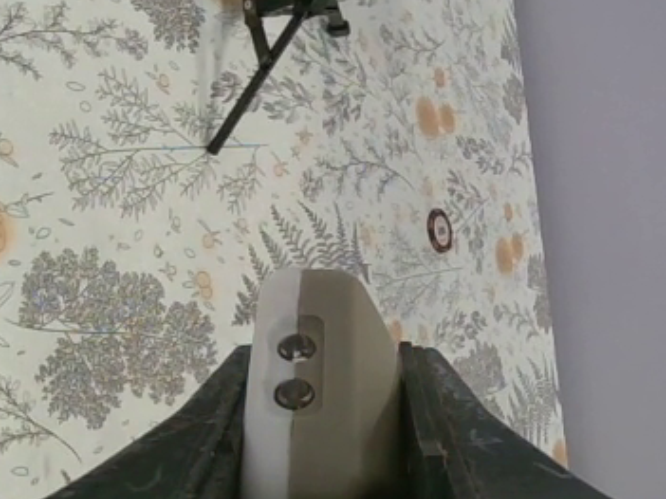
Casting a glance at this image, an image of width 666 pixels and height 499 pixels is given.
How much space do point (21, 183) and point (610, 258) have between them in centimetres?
69.1

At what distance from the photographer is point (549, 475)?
86mm

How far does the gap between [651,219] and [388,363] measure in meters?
0.84

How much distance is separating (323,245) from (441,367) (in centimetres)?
45.7

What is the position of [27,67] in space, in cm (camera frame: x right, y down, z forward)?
(-15.0, -8.9, 40.4)

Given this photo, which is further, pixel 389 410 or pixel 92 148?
pixel 92 148

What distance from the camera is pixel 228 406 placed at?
109 mm

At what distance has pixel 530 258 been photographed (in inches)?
35.23

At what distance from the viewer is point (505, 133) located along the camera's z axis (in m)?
0.88

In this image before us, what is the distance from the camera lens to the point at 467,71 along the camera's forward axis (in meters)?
0.82

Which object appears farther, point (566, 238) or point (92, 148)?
point (566, 238)

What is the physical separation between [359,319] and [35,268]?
313mm

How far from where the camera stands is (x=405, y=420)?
11.6 centimetres

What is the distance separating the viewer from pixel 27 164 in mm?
397

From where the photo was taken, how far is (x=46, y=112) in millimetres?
409

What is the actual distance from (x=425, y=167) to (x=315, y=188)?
0.17 m

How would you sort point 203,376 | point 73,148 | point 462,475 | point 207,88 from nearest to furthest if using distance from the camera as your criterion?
1. point 462,475
2. point 73,148
3. point 203,376
4. point 207,88

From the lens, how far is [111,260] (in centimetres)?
42.9

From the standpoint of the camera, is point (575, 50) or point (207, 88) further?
point (575, 50)

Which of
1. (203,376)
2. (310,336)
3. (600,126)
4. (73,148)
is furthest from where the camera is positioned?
(600,126)

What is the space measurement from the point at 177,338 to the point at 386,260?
0.764ft

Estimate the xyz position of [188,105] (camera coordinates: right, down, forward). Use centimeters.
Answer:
(-8.6, -8.6, 49.3)

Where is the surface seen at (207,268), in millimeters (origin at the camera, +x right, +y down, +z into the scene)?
(-74, 11, 486)
